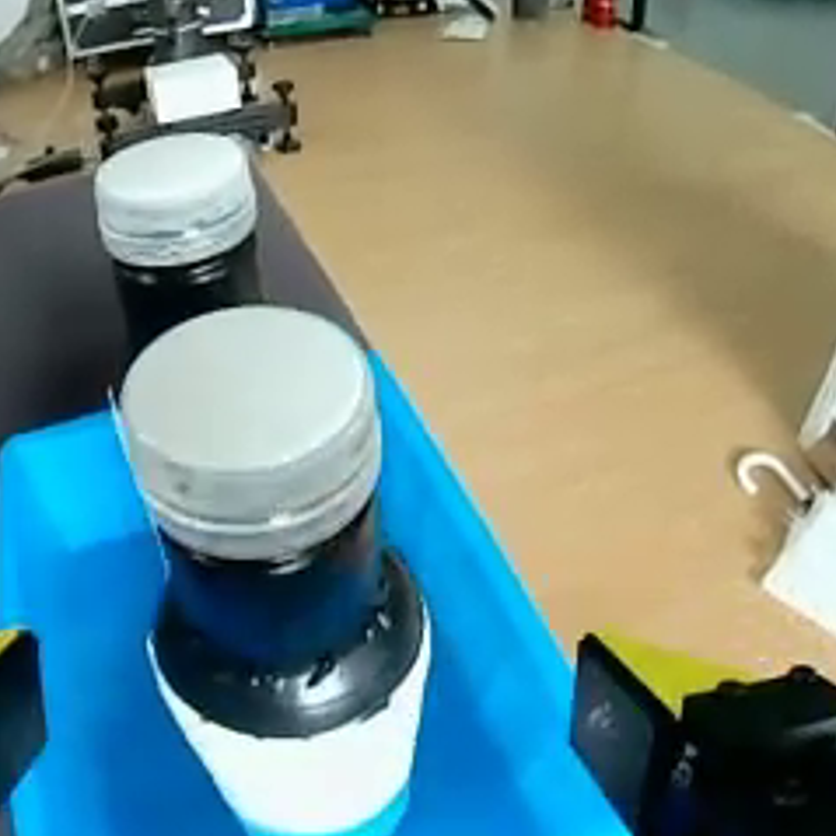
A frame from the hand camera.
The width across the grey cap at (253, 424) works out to 3.8 cm.
